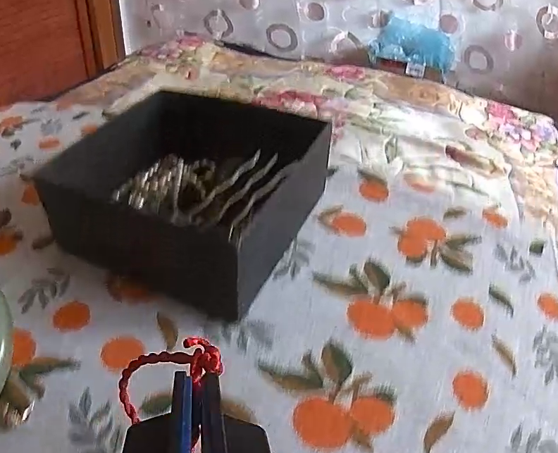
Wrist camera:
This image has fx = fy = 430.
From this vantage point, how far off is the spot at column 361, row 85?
124 cm
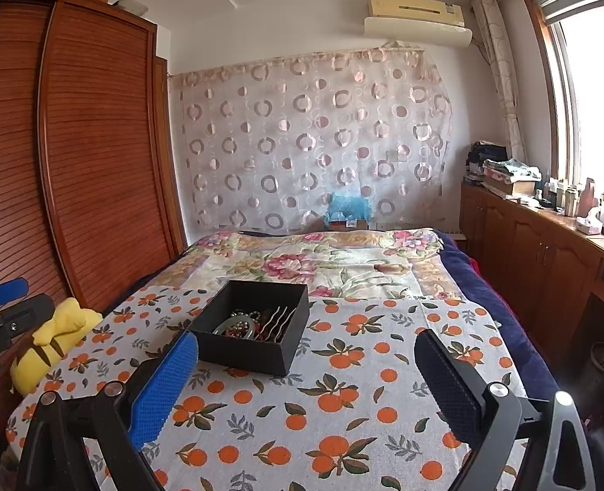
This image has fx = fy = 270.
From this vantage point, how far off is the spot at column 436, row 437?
19 cm
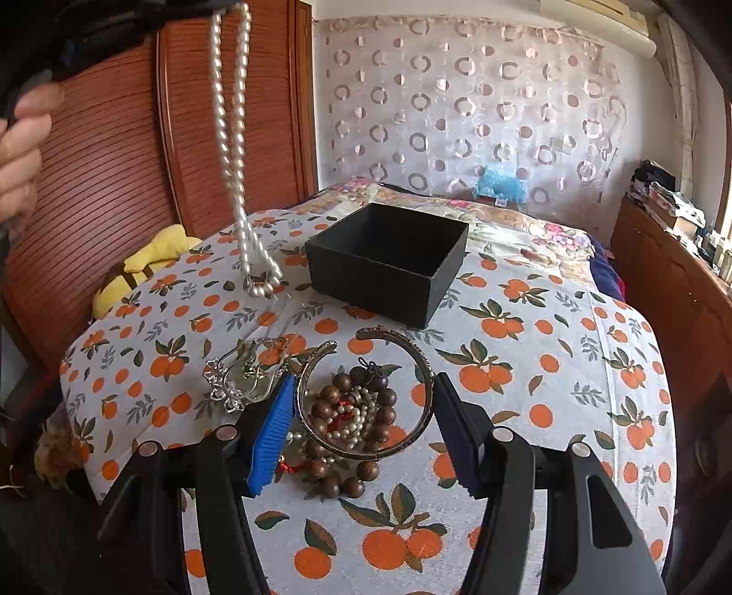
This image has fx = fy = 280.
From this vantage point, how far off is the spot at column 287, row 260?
35 cm
